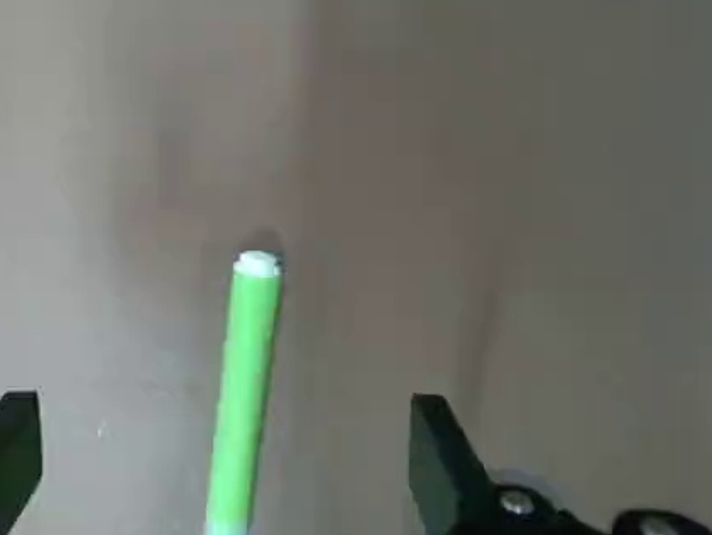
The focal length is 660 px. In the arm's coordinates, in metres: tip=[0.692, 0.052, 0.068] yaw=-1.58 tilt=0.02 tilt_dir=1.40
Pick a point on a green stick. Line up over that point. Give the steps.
Green stick: pixel (244, 402)
Where the gripper would land: (240, 344)
Offset right in the image ≈ 0.000 m
Offset up in the image ≈ -0.018 m
Image right, in the arm's axes = (cos(yaw), sin(yaw)) = (cos(-1.58), sin(-1.58)) = (-0.009, -1.000)
Image up, in the arm's axes = (-sin(yaw), cos(yaw)) = (1.000, -0.009)
Move = offset right * image right + offset up * image up = 0.000 * (-0.009, -1.000) + (-0.018) * (1.000, -0.009) = (-0.018, 0.000) m
Target = tip + move = (0.692, 0.052) + (-0.018, 0.000) = (0.674, 0.052) m
Distance to move = sqrt((-0.018)^2 + 0.000^2) = 0.018 m
Already lined up (within 0.02 m)? 0.018 < 0.02, so yes
